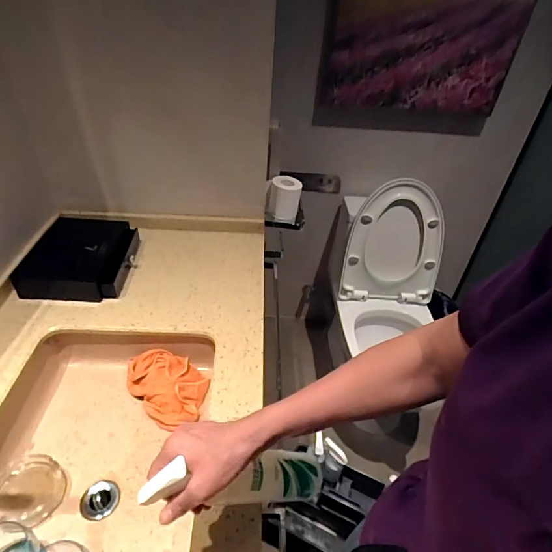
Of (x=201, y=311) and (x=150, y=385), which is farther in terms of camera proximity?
(x=201, y=311)

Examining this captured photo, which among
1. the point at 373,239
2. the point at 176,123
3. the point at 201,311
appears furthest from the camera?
the point at 373,239

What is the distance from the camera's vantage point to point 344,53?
114.8 cm

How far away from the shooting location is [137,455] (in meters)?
0.72

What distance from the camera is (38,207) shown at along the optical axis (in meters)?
1.11

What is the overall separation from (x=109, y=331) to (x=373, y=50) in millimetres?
1100

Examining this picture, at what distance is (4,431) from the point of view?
710 millimetres

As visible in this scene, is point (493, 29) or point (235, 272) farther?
point (493, 29)

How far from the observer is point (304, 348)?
171.9cm

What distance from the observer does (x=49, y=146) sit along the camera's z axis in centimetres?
99.2

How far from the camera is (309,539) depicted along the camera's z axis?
115.2cm

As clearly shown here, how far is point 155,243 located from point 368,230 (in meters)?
0.77

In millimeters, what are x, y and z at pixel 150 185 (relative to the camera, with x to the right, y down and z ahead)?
(-452, -326, 1384)

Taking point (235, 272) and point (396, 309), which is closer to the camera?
point (235, 272)

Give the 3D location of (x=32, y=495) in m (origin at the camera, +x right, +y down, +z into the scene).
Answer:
(-0.412, 0.371, 0.648)

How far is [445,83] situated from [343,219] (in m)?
0.55

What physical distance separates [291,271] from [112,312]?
1.11m

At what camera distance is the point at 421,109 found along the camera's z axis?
1.32 meters

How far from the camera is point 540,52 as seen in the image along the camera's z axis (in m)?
1.22

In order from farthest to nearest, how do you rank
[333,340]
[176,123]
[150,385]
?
[333,340] > [176,123] > [150,385]

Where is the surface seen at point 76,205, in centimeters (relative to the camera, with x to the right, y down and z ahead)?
(-60.4, -21.4, 116.0)

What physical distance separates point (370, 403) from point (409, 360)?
65 mm

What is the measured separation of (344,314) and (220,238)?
0.67 metres
